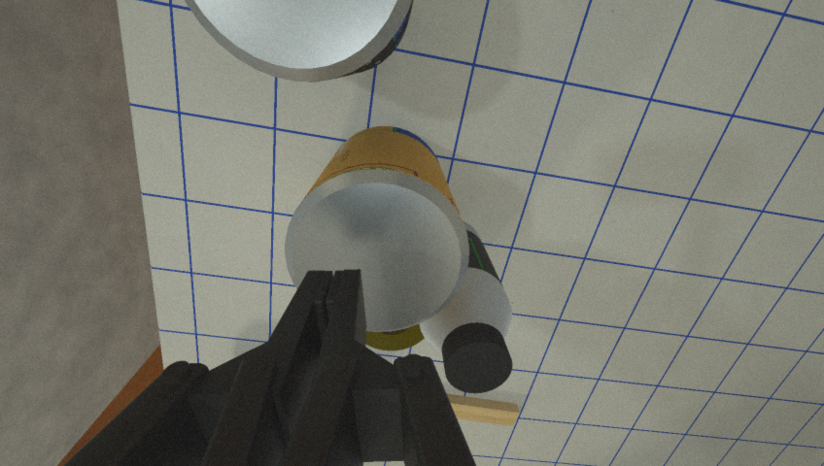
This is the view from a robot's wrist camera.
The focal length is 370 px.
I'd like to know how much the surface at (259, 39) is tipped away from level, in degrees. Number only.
0

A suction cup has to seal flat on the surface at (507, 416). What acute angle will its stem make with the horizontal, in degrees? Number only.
90

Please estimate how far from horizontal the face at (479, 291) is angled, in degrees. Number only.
63

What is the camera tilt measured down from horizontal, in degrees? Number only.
65

